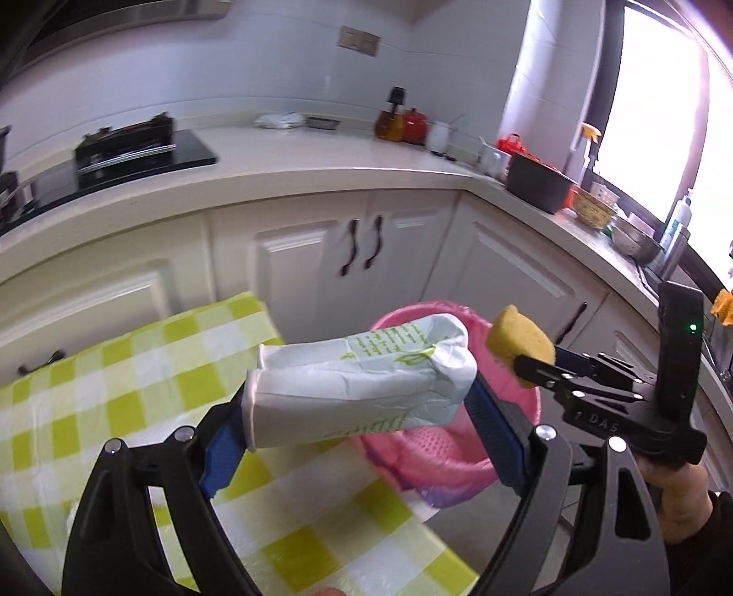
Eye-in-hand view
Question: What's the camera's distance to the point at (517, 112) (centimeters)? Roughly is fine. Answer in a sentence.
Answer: In this image, the depth of the point at (517, 112) is roughly 71 cm.

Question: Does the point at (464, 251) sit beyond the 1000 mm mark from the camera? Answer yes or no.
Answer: no

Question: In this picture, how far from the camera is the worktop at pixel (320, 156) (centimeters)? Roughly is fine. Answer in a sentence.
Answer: The camera sees the worktop at pixel (320, 156) at a depth of 43 cm.

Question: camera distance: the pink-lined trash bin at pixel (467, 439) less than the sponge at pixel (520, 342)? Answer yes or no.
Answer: no

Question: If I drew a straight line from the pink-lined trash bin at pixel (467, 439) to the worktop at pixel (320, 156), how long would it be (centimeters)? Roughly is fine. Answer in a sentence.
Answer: In the real scene, the pink-lined trash bin at pixel (467, 439) and the worktop at pixel (320, 156) are separated by 51 cm, point to point.

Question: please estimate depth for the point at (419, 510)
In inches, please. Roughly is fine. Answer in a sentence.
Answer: From the lens, the point at (419, 510) is about 10 in away.

